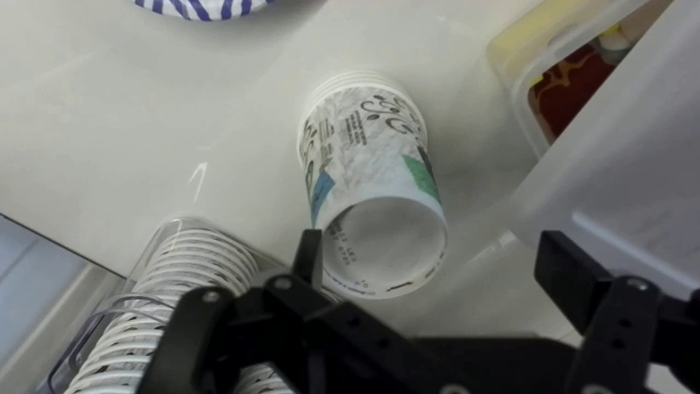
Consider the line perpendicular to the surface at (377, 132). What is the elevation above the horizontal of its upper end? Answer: 9 deg
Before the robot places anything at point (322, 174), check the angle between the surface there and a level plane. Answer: 84 deg
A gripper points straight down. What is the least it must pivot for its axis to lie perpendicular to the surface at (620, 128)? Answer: 3 deg
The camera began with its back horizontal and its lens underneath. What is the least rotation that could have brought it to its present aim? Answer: 32 deg
